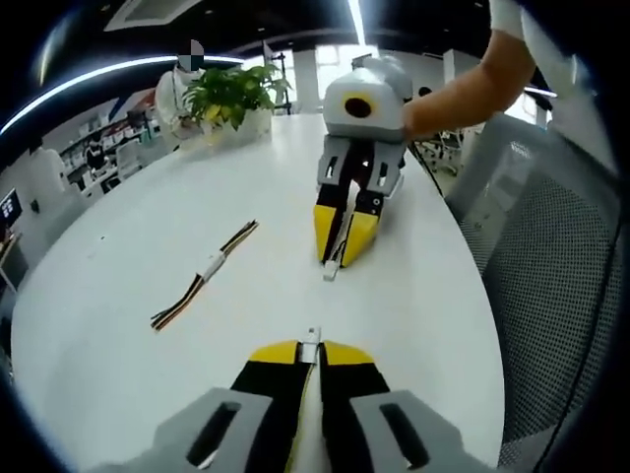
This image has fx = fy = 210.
**Next, the distance between point 441,175 and point 391,181. (Unit: centimeters) Digits only.**
305.3

**Next, the distance between point 449,339 and point 178,227. (Unit: centimeters) Digits only.**
32.8

**Next, the distance between point 304,253 and point 328,329. (Unit: centimeters) Digits only.**
7.9

**Less than 20 centimetres from the camera: is that where point 441,320 is? Reply YES or NO.**
YES

**Depth check: is point 178,227 in front of point 449,339 from the camera's point of view? Reply YES or NO.**
NO

**point 391,181 further than 7 centimetres from cam
Reply YES or NO.**
YES

**Checking: how far is point 328,329 from my camera right now? (Unit: centimeters) Digits only.**
13.1

**quick q: point 304,253 under 10 centimetres from the cam? Reply YES or NO.**
NO

